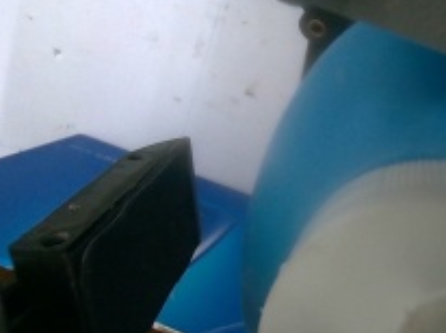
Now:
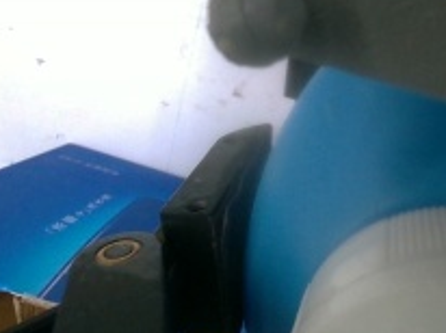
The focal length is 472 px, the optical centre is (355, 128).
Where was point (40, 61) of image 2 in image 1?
[56, 51]
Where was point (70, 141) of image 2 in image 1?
[80, 132]
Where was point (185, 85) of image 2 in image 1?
[198, 82]
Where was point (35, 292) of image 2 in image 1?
hidden
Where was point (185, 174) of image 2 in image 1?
hidden
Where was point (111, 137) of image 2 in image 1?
[121, 129]
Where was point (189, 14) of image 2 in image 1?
[207, 12]
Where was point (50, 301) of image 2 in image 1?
hidden
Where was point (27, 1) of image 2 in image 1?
out of view
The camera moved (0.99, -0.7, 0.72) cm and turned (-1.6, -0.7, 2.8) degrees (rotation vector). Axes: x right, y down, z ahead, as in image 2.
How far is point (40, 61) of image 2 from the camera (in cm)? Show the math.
Match in image 1: (56, 51)
Lens distortion: small
With the camera's turn undone = (56, 51) rotated by (1.6, 0.7, -2.8) degrees = (59, 53)
Shift in x = 59 - 40 = 19 px
Pixels from centre = 59 - 355 = -296 px
Depth = (focal length * move right - pixels from centre * move ahead) / shift = (472 * 0.99 - (-296) * 0.72) / 19 = (467.28 - (-213.12)) / 19 = 680.4 / 19 = 35.8 cm
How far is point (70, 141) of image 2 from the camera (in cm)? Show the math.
Match in image 1: (80, 132)
Lens distortion: small
With the camera's turn undone = (80, 132) rotated by (1.6, 0.7, -2.8) degrees = (88, 132)
Shift in x = 88 - 70 = 18 px
Pixels from centre = 88 - 355 = -267 px
Depth = (focal length * move right - pixels from centre * move ahead) / shift = (472 * 0.99 - (-267) * 0.72) / 18 = (467.28 - (-192.24)) / 18 = 659.52 / 18 = 36.6 cm
